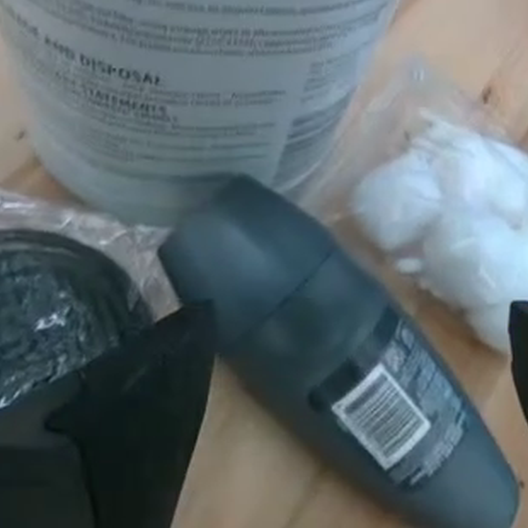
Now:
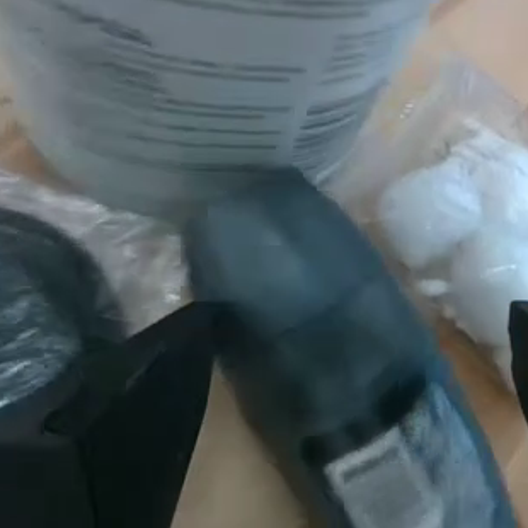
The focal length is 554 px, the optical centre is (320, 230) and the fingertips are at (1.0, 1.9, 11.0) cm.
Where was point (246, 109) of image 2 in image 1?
[239, 128]
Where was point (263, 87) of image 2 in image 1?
[252, 109]
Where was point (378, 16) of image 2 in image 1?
[343, 44]
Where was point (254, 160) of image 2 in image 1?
[248, 169]
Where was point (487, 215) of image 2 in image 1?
[447, 198]
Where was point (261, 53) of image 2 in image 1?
[250, 83]
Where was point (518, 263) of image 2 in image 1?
[477, 236]
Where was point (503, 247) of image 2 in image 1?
[462, 224]
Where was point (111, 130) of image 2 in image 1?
[127, 153]
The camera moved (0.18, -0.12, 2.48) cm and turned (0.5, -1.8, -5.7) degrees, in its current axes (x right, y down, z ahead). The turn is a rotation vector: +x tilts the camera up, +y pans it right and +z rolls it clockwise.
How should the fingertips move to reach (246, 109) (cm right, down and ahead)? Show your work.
Same point in image 1: (239, 128)
Lens distortion: small
Without the rotation = (239, 128) rotated by (-0.5, 1.8, 5.7) degrees = (267, 127)
Shift in x = 267 - 246 = 21 px
Pixels from centre = 267 - 320 = -53 px
Depth = (focal length * move right - pixels from centre * move ahead) / shift = (554 * 0.18 - (-53) * 2.48) / 21 = (99.72 - (-131.44)) / 21 = 231.16 / 21 = 11.0 cm
Right of the camera = (x - centre x) * depth / focal length = (246 - 320) * 11.0 / 554 = -1.5 cm
Down from the camera = (y - centre y) * depth / focal length = (109 - 230) * 11.0 / 554 = -2.4 cm
From the fingertips = (right, down, depth) - fingertips = (-1.5, -2.4, 11.0) - (1.0, 1.9, 11.0) = (-2.5, -4.3, 0.0) cm
Between the fingers? no
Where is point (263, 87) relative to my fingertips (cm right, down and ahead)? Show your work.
Same point in image 1: (252, 109)
Lens distortion: small
Without the rotation = (252, 109) rotated by (-0.5, 1.8, 5.7) degrees = (282, 109)
Shift in y = 109 - 87 = 22 px
Pixels from centre = 109 - 230 = -121 px
Depth = (focal length * move down - pixels from centre * move ahead) / shift = (554 * (-0.12) - (-121) * 2.48) / 22 = (-66.48 - (-300.08)) / 22 = 233.6 / 22 = 10.6 cm
Right of the camera = (x - centre x) * depth / focal length = (263 - 320) * 10.6 / 554 = -1.1 cm
Down from the camera = (y - centre y) * depth / focal length = (87 - 230) * 10.6 / 554 = -2.7 cm
From the fingertips = (right, down, depth) - fingertips = (-1.1, -2.7, 10.6) - (1.0, 1.9, 11.0) = (-2.1, -4.6, -0.4) cm
Between the fingers? no
